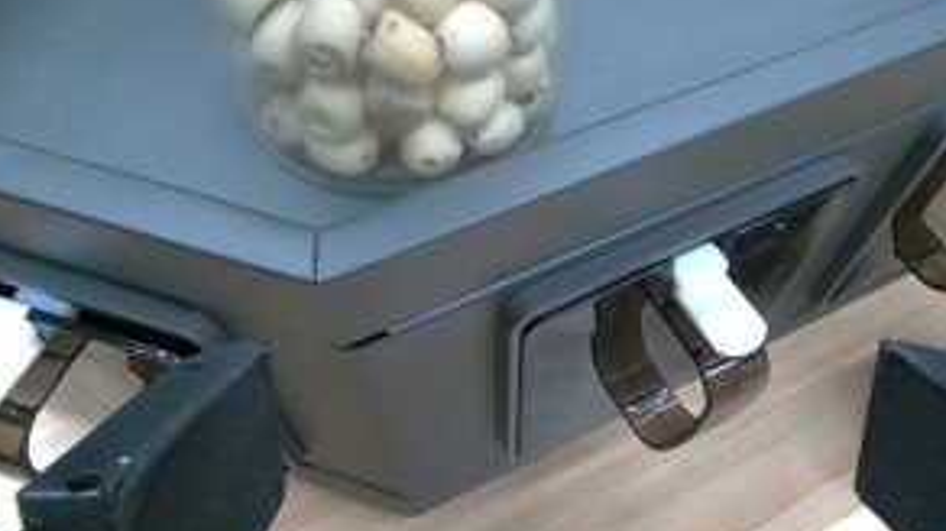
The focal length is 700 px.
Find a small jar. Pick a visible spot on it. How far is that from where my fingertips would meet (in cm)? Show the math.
Where the fingertips would meet: at (563, 377), depth ≈ 11.2 cm
Small jar: at (396, 40), depth ≈ 10.2 cm
Ahead = object depth - fingertip depth = 10.2 - 11.2 = -1.0 cm
Right of the fingertips ≈ -2.5 cm
Down from the fingertips ≈ -5.0 cm
Straight-line distance = sqrt(ahead^2 + right^2 + down^2) = sqrt((-1.0)^2 + (-2.5)^2 + (-5.0)^2) = 5.7 cm
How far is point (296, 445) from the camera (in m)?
0.180
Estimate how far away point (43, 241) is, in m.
0.117
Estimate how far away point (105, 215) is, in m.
0.105
